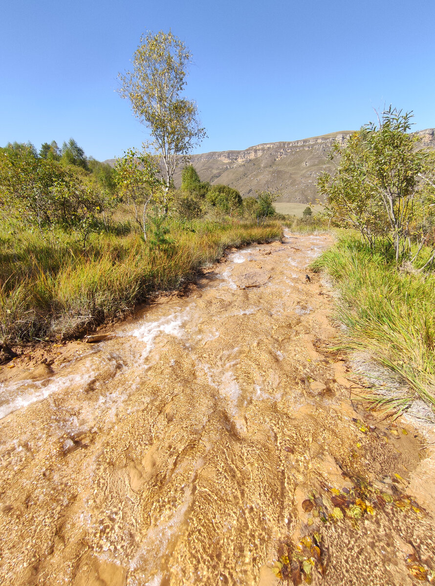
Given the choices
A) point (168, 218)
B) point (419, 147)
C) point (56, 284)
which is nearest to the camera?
point (56, 284)

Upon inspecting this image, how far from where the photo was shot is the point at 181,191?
15.0 metres

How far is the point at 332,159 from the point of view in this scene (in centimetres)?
405

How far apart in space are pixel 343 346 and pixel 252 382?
112cm

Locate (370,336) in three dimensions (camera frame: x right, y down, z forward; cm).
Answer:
(160, 46, 224)

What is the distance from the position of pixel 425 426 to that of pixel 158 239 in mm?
4362

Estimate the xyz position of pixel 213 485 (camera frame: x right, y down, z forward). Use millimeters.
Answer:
(-25, 1140, 1271)

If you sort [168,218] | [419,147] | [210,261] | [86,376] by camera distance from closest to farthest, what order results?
[86,376], [419,147], [210,261], [168,218]

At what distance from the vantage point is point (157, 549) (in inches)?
40.9

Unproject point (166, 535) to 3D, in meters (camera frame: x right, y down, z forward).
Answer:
(-0.26, 1.22, 1.08)

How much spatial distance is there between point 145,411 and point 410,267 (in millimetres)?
4202

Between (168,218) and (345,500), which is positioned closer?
(345,500)

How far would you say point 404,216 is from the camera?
3.78m

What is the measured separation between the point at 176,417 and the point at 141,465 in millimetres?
364

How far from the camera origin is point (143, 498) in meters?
1.22

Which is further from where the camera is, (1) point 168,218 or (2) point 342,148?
(1) point 168,218

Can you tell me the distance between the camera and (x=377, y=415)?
168cm

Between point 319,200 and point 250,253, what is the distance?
265cm

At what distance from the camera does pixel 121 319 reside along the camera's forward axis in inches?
116

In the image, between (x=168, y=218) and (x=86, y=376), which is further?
(x=168, y=218)

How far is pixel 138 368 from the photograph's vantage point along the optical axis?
2152mm

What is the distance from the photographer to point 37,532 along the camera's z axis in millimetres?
1057

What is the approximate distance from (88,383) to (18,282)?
5.76 feet
